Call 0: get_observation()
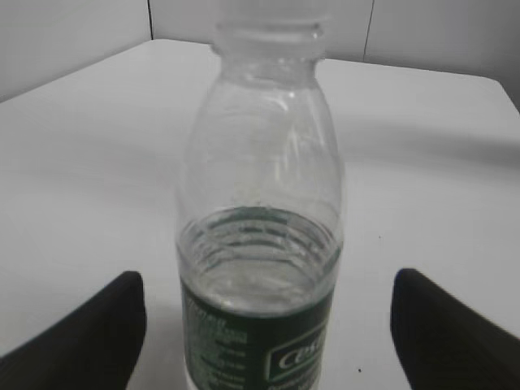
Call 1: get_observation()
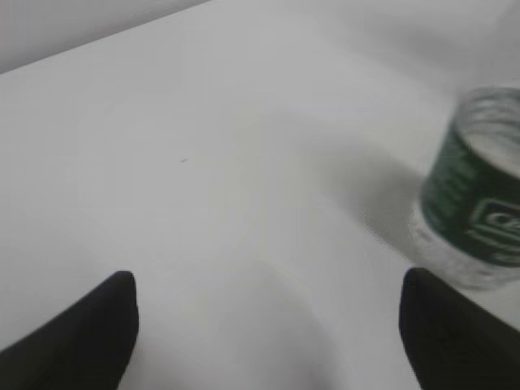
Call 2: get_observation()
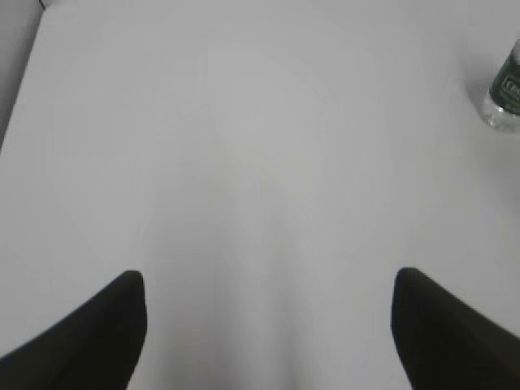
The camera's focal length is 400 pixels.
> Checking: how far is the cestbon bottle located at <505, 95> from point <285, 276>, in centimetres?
About 26 cm.
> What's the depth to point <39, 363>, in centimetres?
About 7 cm.
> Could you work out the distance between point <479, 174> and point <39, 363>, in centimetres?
About 41 cm.
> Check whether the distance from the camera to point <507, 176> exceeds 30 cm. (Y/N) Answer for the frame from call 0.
Y.
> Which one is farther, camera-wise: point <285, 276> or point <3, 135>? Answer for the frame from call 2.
Point <3, 135>.
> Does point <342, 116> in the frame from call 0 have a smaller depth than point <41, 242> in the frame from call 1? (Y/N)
N.
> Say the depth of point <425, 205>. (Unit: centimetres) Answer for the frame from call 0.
About 33 cm.
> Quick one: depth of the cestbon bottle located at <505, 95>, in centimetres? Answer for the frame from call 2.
About 38 cm.
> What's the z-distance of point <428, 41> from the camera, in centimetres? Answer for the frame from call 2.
About 51 cm.
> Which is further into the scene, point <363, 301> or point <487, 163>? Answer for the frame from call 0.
Point <487, 163>.
